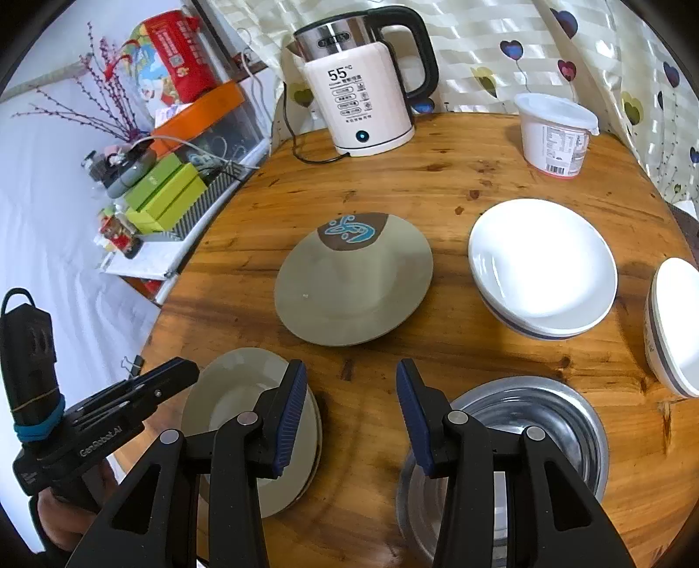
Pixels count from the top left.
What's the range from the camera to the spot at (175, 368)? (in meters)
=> It's 0.155 meters away.
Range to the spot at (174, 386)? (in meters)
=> The depth is 0.148 meters.
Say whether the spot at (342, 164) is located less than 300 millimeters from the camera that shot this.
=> nope
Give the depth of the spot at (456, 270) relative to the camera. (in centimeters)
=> It's about 22.4 centimeters away.
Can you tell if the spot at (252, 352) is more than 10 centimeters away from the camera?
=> yep
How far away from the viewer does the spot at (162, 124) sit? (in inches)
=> Maybe 17.0 inches.
